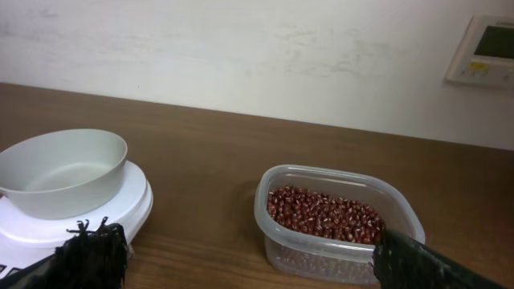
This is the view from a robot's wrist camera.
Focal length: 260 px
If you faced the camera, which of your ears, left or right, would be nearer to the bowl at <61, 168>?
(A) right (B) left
A

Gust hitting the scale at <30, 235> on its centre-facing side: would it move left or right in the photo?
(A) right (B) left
B

